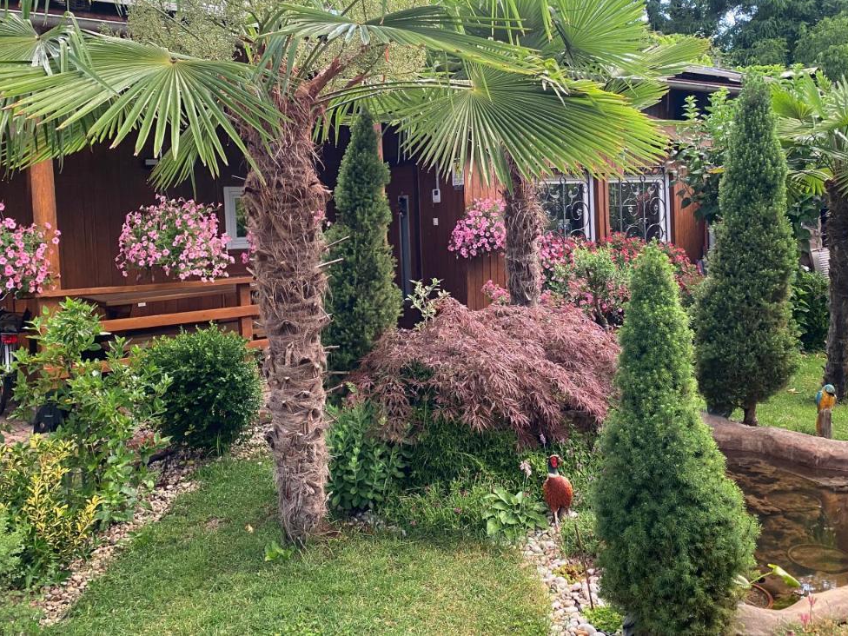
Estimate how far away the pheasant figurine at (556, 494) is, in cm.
376.0
